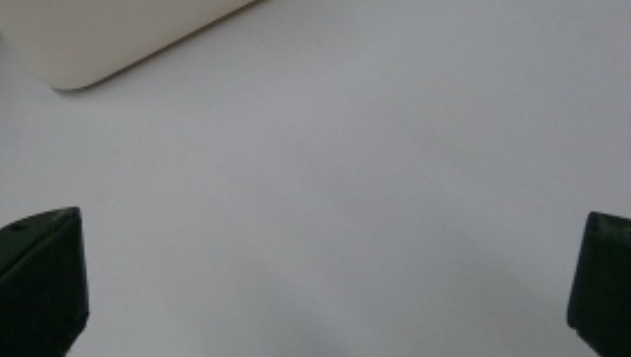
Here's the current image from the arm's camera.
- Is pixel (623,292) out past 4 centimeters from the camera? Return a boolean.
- True
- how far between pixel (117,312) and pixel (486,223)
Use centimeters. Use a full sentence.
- Going straight from pixel (117,312) to pixel (486,223) covers 16.8 centimeters.
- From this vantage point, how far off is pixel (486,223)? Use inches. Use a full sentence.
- Looking through the camera, pixel (486,223) is about 8.8 inches away.
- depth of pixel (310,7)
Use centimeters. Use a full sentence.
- Pixel (310,7) sits 36.4 centimeters from the camera.
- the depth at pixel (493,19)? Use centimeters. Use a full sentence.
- Pixel (493,19) sits 32.9 centimeters from the camera.
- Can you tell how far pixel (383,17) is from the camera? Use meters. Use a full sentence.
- The camera sees pixel (383,17) at a depth of 0.345 meters.
